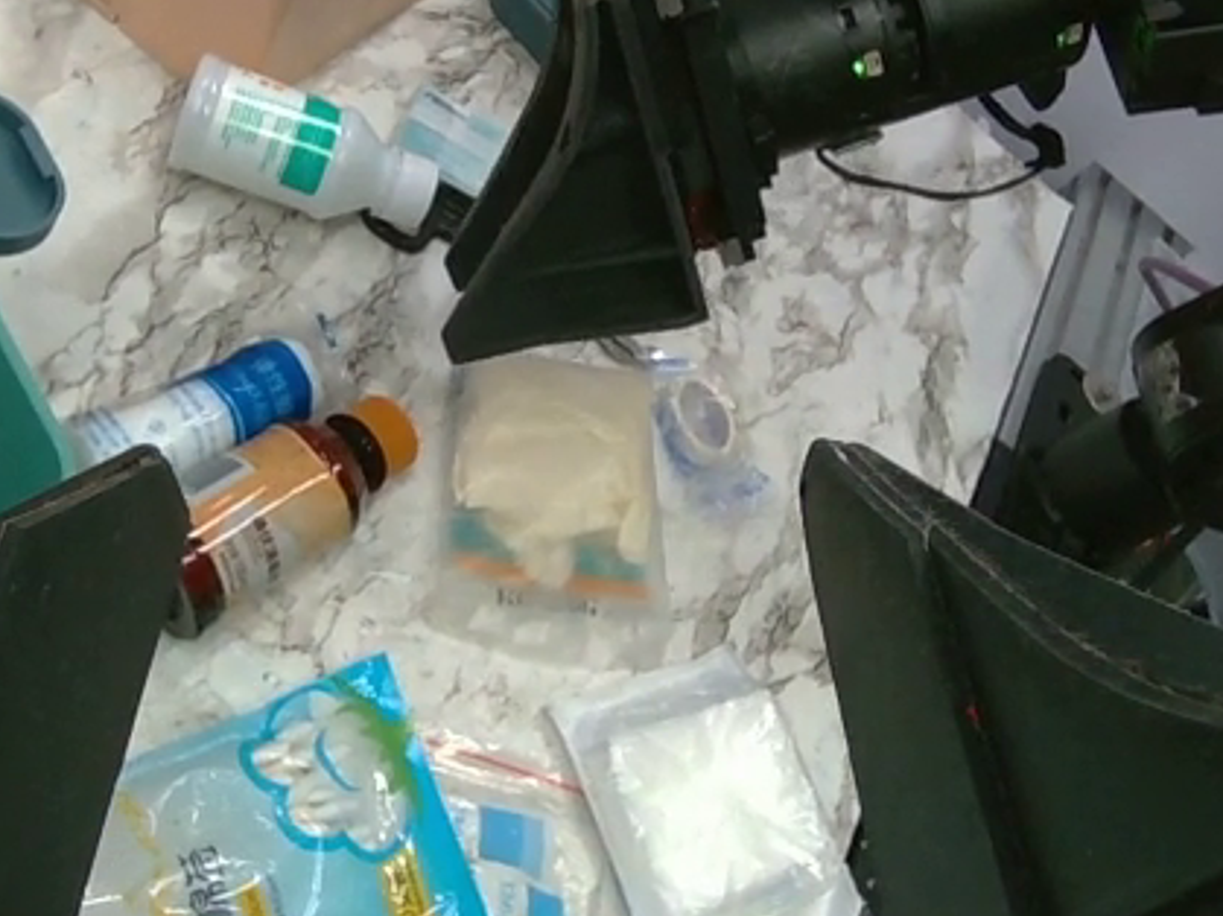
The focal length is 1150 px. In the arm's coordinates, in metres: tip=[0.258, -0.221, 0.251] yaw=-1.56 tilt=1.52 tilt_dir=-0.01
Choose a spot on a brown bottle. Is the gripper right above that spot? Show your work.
Brown bottle: pixel (296, 485)
Spot straight below the gripper: (170, 832)
Error right in the image ≈ 0.016 m
Error up in the image ≈ 0.097 m
Image right, in the arm's axes = (cos(yaw), sin(yaw)) = (cos(-1.56), sin(-1.56)) = (0.011, -1.000)
Image up, in the arm's axes = (-sin(yaw), cos(yaw)) = (1.000, 0.011)
Move = error right × image right + error up × image up = 0.016 × (0.011, -1.000) + 0.097 × (1.000, 0.011) = (0.097, -0.015) m
Target = tip + move = (0.258, -0.221) + (0.097, -0.015) = (0.355, -0.236) m
Length of the move = √(0.097² + (-0.015)²) = 0.098 m
Lined up (within 0.02 m)? 0.098 ≥ 0.02, so no
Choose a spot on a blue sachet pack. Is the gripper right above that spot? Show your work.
Blue sachet pack: pixel (278, 850)
Spot straight below the gripper: (170, 832)
Error right in the image ≈ 0.029 m
Error up in the image ≈ -0.002 m
Image right, in the arm's axes = (cos(yaw), sin(yaw)) = (cos(-1.56), sin(-1.56)) = (0.011, -1.000)
Image up, in the arm's axes = (-sin(yaw), cos(yaw)) = (1.000, 0.011)
Move = error right × image right + error up × image up = 0.029 × (0.011, -1.000) + (-0.002) × (1.000, 0.011) = (-0.002, -0.029) m
Target = tip + move = (0.258, -0.221) + (-0.002, -0.029) = (0.256, -0.250) m
Length of the move = √((-0.002)² + (-0.029)²) = 0.029 m
Lined up (within 0.02 m)? 0.029 ≥ 0.02, so no
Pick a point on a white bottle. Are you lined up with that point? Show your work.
White bottle: pixel (252, 135)
Spot straight below the gripper: (170, 832)
Error right in the image ≈ -0.017 m (as if seen from straight overhead; perspective puts the point's pixel right of the landing spot)
Error up in the image ≈ 0.234 m
Image right, in the arm's axes = (cos(yaw), sin(yaw)) = (cos(-1.56), sin(-1.56)) = (0.011, -1.000)
Image up, in the arm's axes = (-sin(yaw), cos(yaw)) = (1.000, 0.011)
Move = error right × image right + error up × image up = -0.017 × (0.011, -1.000) + 0.234 × (1.000, 0.011) = (0.234, 0.020) m
Target = tip + move = (0.258, -0.221) + (0.234, 0.020) = (0.492, -0.201) m
Length of the move = √(0.234² + 0.020²) = 0.235 m
Lined up (within 0.02 m)? 0.235 ≥ 0.02, so no
